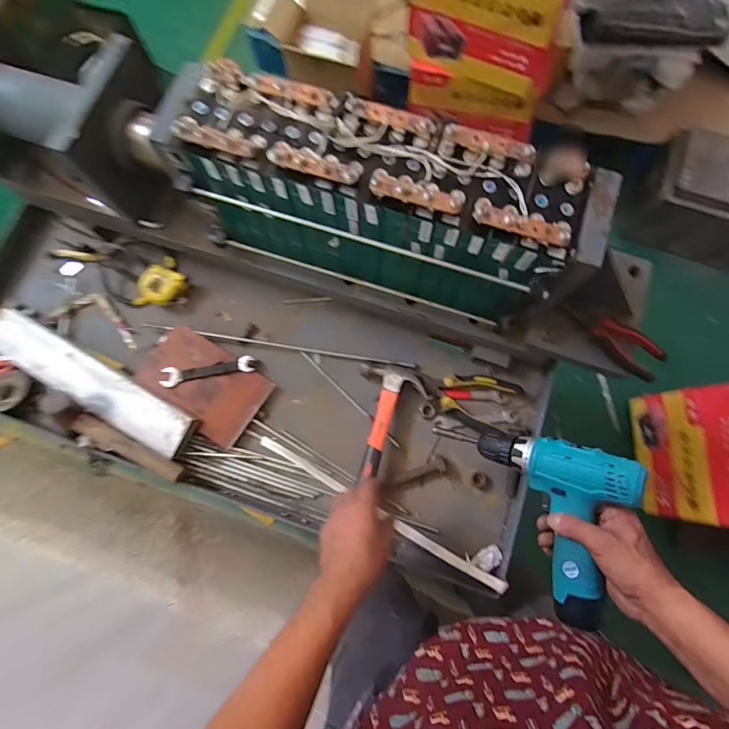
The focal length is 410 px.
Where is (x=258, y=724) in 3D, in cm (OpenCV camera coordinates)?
(-8.5, 28.8, 32.4)

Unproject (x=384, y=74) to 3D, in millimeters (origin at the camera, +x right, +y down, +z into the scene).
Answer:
(78, -1103, 1542)

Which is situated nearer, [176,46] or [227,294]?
[227,294]

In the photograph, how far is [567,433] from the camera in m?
1.393

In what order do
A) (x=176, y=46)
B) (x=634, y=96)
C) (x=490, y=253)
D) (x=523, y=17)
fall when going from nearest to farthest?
(x=490, y=253)
(x=523, y=17)
(x=634, y=96)
(x=176, y=46)

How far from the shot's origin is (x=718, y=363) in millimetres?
1567

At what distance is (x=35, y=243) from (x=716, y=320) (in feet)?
6.771

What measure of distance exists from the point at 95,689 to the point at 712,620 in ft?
3.570

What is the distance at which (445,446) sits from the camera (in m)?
0.697

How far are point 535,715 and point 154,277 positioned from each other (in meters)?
0.775

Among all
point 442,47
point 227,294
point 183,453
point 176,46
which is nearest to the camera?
point 183,453

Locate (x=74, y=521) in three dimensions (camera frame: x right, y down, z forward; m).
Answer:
(-0.874, 0.474, 1.220)

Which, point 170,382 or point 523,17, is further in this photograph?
point 523,17

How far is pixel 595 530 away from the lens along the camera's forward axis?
43.4cm

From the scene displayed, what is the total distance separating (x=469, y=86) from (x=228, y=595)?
1.549 meters

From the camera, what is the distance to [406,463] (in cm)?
69.6

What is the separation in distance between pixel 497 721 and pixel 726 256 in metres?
1.707

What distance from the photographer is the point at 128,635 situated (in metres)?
0.971

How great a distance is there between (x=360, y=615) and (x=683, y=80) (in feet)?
5.512

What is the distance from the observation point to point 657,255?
58.47 inches

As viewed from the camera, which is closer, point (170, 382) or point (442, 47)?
point (170, 382)

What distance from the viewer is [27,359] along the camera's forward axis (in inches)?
28.24

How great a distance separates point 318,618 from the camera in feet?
1.316
